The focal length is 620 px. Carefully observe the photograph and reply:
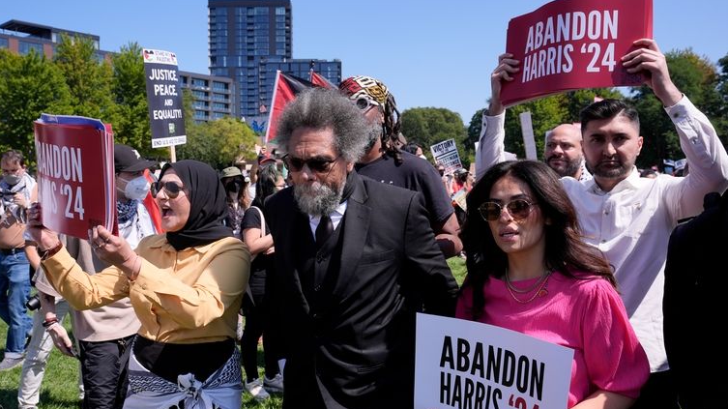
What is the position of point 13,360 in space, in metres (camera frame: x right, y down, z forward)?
(-4.06, 1.80, 7.12)

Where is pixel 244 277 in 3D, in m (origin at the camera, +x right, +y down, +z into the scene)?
(-0.59, 0.36, 3.04)

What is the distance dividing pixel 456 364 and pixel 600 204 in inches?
53.4

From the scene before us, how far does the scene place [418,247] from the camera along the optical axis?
2.66m

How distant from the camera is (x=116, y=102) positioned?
5505cm

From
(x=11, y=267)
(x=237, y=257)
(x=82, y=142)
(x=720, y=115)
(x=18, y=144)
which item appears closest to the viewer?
(x=82, y=142)

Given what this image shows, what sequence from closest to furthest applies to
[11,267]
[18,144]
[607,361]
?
[607,361]
[11,267]
[18,144]

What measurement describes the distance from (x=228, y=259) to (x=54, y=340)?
6.87ft

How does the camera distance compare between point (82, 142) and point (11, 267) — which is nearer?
point (82, 142)

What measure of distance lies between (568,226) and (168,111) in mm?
6716

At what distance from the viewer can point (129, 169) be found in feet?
15.4

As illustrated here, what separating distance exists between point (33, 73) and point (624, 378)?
5000 cm

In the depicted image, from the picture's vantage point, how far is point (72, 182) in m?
2.61

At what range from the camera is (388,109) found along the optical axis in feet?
12.3

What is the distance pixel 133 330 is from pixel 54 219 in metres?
1.90

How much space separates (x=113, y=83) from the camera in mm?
53745

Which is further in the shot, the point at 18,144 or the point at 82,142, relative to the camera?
the point at 18,144

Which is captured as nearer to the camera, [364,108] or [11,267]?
[364,108]

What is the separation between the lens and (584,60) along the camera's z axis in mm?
2822

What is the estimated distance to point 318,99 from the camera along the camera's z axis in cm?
270

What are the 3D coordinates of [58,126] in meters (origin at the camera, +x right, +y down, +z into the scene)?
(-1.29, -0.33, 2.60)

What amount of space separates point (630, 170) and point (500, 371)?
5.08 ft

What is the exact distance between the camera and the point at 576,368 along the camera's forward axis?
2181 millimetres
